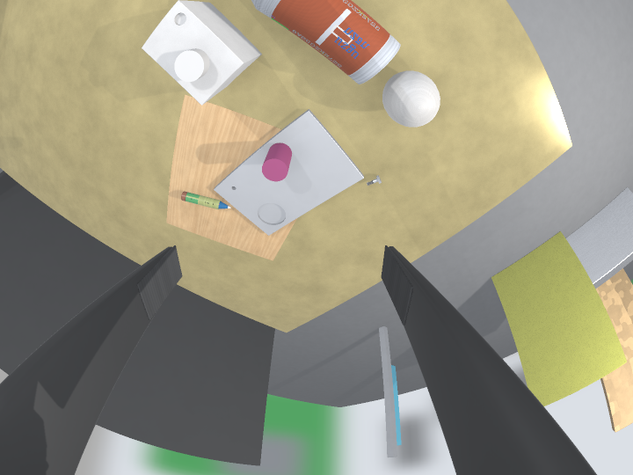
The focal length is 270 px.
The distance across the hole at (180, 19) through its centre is 0.5 inches.
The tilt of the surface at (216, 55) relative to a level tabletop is 0°.
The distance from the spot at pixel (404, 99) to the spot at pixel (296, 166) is 6.9 inches.
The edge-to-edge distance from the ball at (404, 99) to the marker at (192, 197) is 10.9 inches.
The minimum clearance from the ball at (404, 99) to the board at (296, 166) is 3.2 inches.
